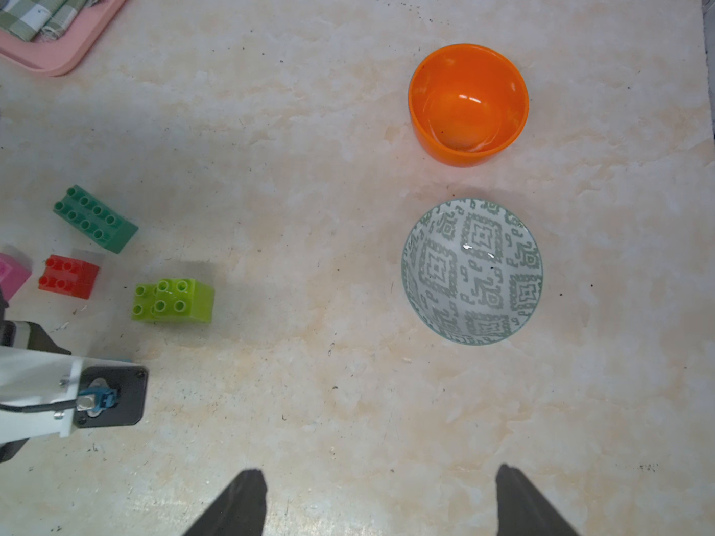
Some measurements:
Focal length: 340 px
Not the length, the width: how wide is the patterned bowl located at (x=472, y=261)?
That'd be about 11 centimetres.
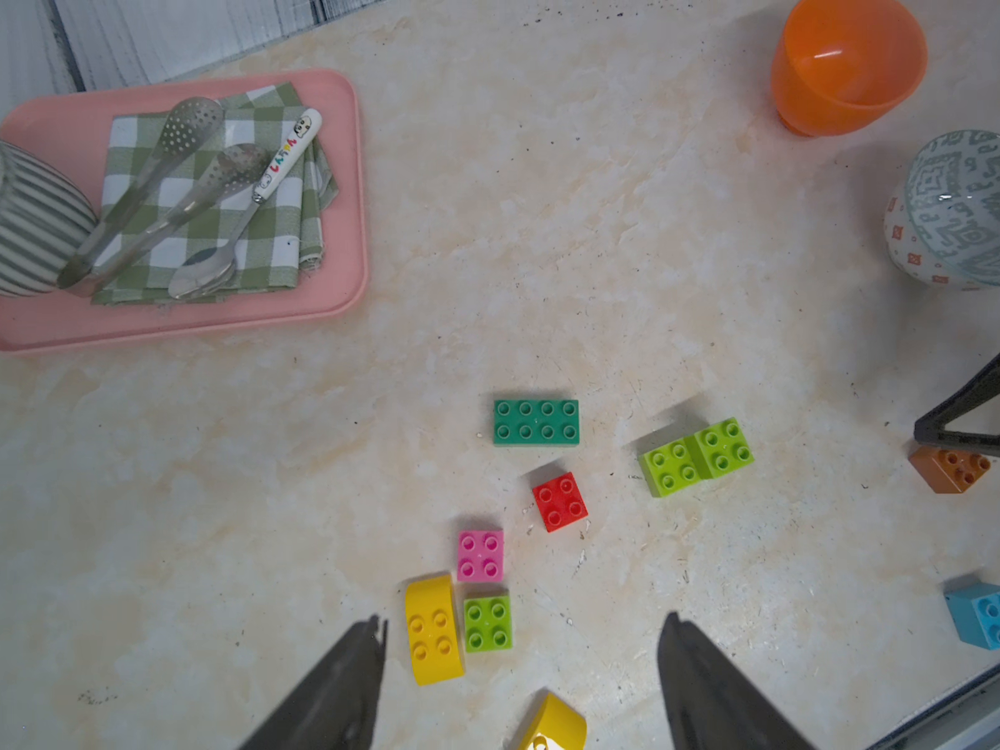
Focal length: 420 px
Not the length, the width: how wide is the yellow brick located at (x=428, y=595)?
That'd be about 3 centimetres.
